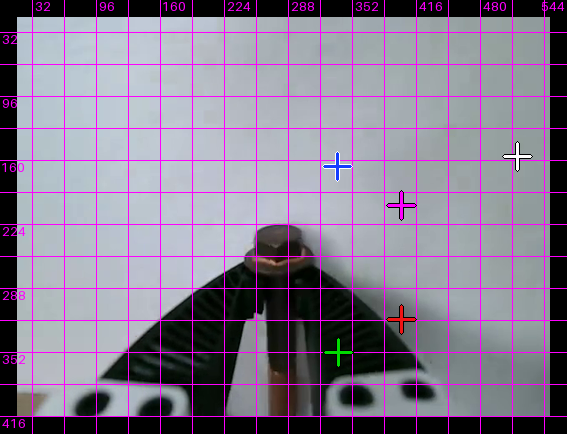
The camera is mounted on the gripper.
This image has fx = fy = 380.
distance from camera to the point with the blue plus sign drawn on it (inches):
4.9
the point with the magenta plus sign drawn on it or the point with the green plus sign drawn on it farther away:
point with the magenta plus sign drawn on it
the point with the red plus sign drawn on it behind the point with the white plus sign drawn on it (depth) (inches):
0.9
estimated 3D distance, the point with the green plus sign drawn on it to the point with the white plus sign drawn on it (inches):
3.0
